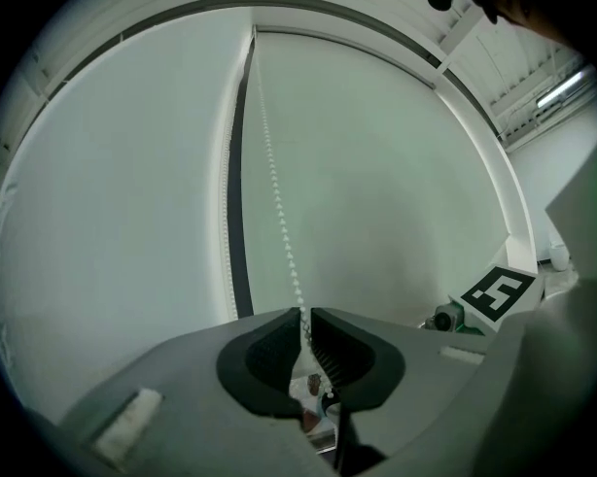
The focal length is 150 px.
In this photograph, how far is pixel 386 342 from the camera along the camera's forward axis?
0.05m

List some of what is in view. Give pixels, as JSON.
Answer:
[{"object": "chain", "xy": [277, 197]}]

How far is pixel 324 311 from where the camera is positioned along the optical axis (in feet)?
0.31

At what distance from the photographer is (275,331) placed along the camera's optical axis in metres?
0.07

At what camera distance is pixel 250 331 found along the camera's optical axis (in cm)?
6.6

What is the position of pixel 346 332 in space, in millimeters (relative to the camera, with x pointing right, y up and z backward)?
(24, -48, -65)

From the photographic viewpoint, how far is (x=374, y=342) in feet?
0.17

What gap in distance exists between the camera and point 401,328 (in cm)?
6.0

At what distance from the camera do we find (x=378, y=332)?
6.0cm

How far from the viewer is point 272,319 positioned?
0.08 m
